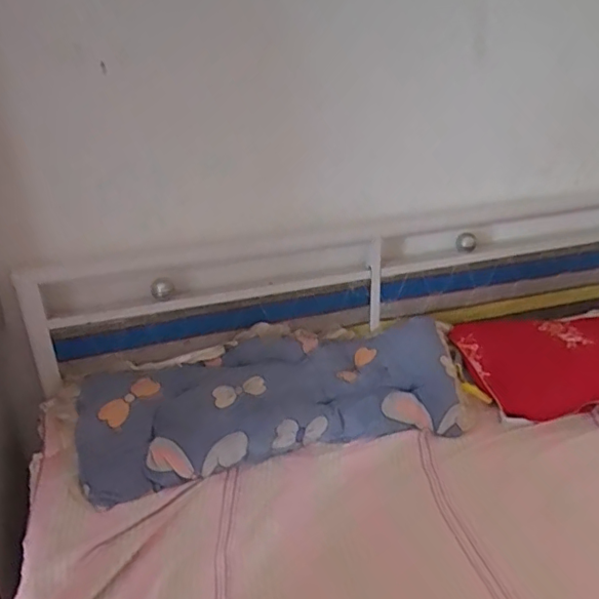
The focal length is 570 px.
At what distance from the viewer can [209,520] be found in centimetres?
112.2

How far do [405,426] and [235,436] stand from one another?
39.3 centimetres

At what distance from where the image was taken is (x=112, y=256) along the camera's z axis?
4.384ft

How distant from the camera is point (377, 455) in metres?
1.253

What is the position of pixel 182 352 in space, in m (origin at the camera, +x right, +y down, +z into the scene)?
(-0.296, 0.133, 1.448)

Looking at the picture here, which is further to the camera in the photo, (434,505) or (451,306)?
(451,306)

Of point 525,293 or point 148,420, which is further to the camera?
point 525,293

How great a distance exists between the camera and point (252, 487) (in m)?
1.202

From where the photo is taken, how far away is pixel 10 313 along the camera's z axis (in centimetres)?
131.6

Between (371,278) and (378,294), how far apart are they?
5.5 centimetres

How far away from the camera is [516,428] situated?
1329 mm

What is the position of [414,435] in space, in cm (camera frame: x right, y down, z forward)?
(26.3, 31.0, 130.9)

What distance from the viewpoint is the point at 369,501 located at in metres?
1.133

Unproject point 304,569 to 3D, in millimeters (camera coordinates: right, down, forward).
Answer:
(8, 479, 1017)

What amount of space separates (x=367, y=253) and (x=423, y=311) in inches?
10.55

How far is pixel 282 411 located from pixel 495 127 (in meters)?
1.041

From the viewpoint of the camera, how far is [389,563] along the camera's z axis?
3.232ft

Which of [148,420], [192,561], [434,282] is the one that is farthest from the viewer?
[434,282]

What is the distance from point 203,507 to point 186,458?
0.384 ft

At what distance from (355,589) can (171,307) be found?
2.528 feet

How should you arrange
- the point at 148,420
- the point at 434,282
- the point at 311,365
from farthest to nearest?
the point at 434,282, the point at 311,365, the point at 148,420

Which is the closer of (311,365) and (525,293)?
(311,365)

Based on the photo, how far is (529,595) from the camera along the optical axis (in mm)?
823
